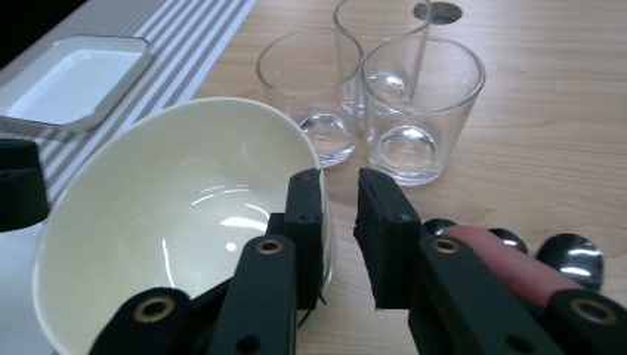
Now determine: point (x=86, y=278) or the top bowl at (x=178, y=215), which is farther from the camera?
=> top bowl at (x=178, y=215)
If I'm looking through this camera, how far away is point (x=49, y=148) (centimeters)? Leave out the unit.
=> 32.8
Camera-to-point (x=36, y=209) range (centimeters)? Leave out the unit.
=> 13.1
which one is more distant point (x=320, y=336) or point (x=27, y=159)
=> point (x=320, y=336)
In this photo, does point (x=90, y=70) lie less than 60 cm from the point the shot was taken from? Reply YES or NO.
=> YES
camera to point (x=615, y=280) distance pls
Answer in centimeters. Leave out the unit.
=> 19.4
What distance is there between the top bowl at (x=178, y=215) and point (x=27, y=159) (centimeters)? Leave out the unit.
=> 7.3
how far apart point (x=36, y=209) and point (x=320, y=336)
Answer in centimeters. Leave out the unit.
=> 16.0
